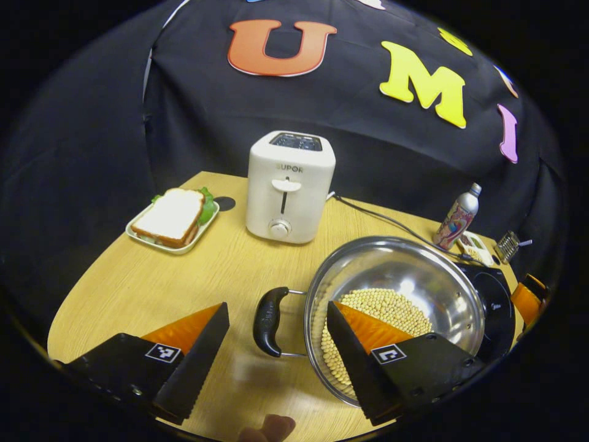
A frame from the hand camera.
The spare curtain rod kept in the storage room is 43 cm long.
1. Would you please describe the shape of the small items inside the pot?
They are small and round, like little balls.
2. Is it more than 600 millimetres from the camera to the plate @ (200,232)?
Nope.
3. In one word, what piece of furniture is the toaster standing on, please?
Table
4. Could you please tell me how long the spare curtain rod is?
43 cm
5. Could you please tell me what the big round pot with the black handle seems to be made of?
Shiny metal
